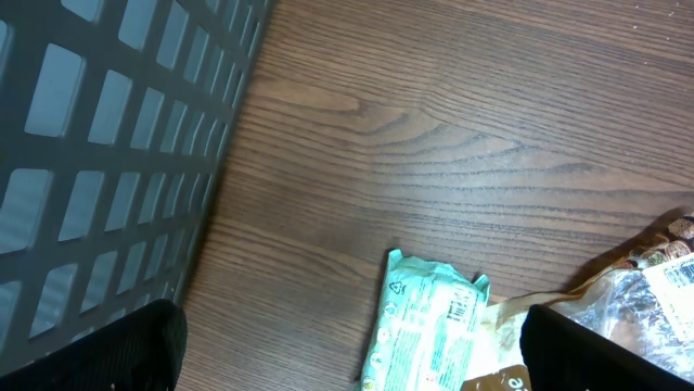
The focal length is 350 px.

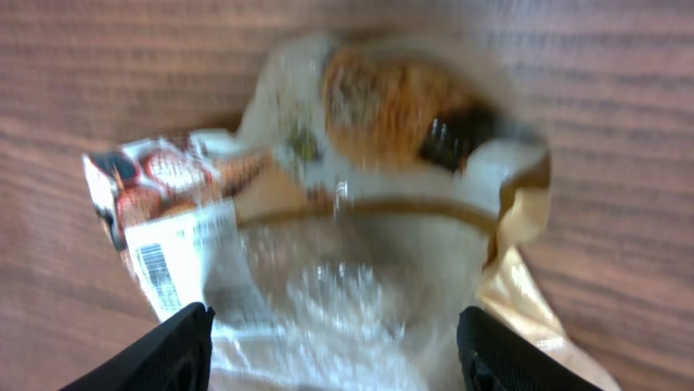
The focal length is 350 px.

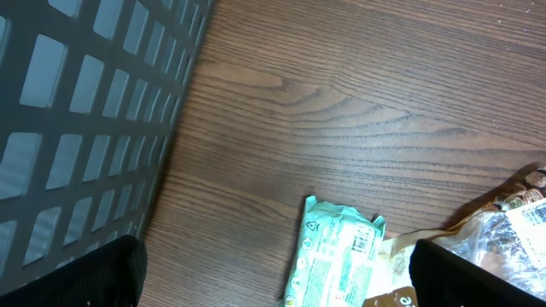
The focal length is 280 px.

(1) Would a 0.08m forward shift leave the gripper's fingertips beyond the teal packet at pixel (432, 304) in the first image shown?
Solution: no
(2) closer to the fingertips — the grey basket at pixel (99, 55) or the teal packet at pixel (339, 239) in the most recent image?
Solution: the grey basket
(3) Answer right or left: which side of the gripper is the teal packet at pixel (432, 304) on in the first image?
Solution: right
